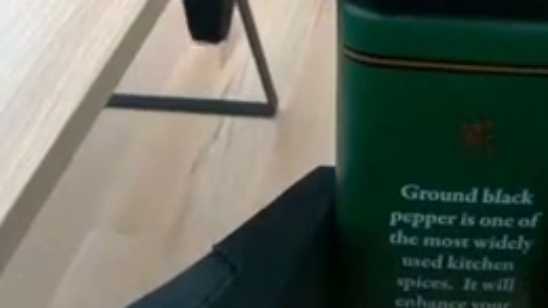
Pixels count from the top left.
### is the camera less than 5 in away from the black square tin at (473, 171)
(yes/no)
yes

### What is the true 3D distance from the spot at pixel (447, 266) to the spot at pixel (521, 95) (inches)? Round it.
1

### Based on this photo, what's the distance between the spot at pixel (30, 22) and the black square tin at (473, 171) (inches)? Round it.
10

### Roughly how far is the spot at pixel (87, 193) from the spot at pixel (289, 87) in the actual scene (inches)? Round it.
5

### Find the depth of the spot at pixel (340, 117). Measure in inches. Round it.
3

